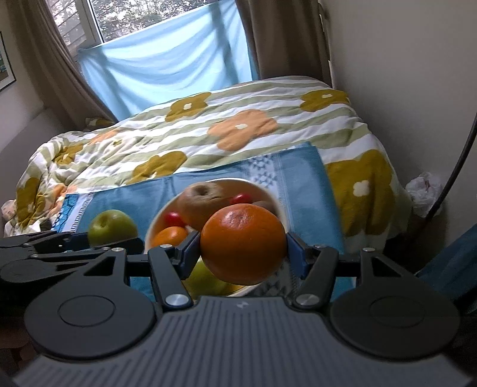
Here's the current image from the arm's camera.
Q: What's the actual width across the orange at (242, 239), in cm?
A: 4.9 centimetres.
Q: camera to the orange at (242, 239) distance pls
(in cm)
A: 11.6 centimetres.
Q: Between the green apple at (111, 226) and the pale blue sheet at (196, 51), which is further from where the shot was taken?
A: The pale blue sheet.
